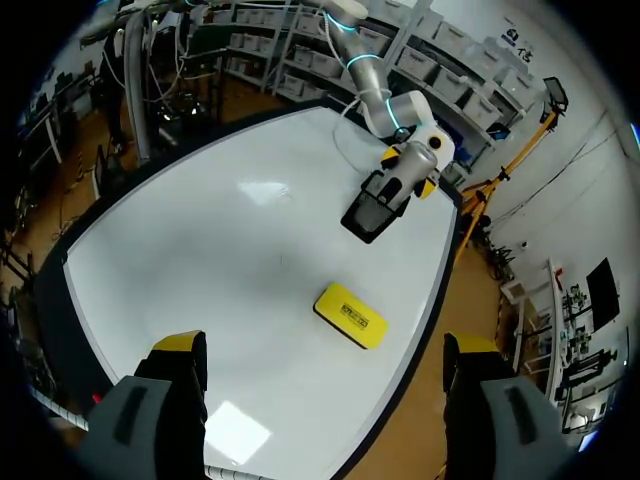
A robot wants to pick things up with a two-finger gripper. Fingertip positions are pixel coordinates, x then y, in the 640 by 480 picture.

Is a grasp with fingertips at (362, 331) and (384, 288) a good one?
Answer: No

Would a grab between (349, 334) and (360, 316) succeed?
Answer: No

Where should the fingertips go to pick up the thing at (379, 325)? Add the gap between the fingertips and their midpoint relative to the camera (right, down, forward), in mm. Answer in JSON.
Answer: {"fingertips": [[326, 338], [366, 301]], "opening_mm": 89, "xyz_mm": [33, 110, 296]}

